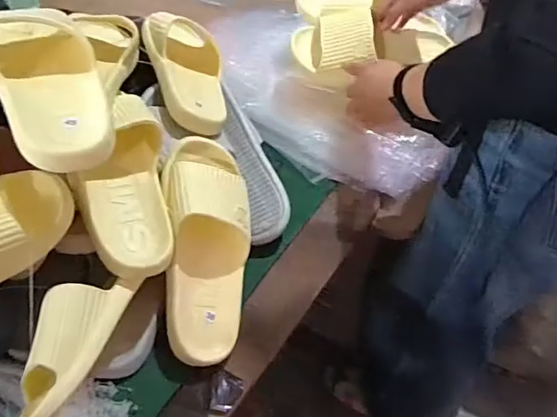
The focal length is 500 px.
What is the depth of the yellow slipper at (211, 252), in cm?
56.4
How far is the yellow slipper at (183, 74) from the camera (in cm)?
66.8
